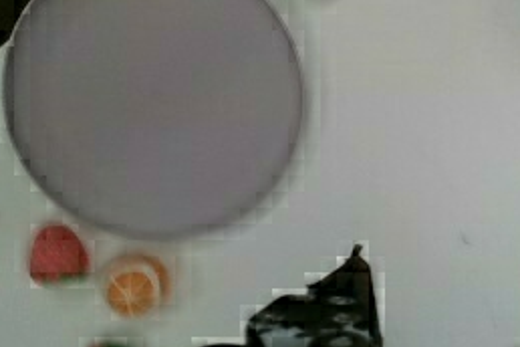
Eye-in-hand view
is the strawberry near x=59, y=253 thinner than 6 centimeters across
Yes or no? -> Yes.
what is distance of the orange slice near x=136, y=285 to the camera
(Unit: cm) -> Maybe 52.0 centimeters.
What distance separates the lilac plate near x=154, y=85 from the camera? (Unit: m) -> It's 0.502 meters away.
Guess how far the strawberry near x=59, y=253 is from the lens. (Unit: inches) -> 20.9 inches from the camera.
